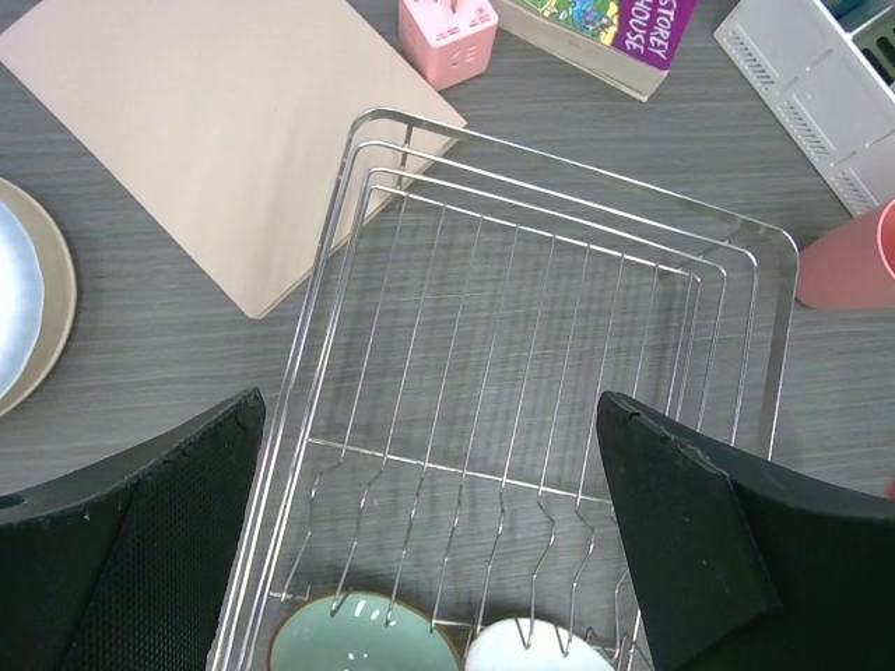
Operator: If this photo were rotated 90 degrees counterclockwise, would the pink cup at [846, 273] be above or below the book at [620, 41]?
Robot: Above
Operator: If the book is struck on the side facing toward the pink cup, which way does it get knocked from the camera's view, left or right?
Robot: Left
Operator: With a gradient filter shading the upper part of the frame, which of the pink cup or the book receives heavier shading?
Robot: The book
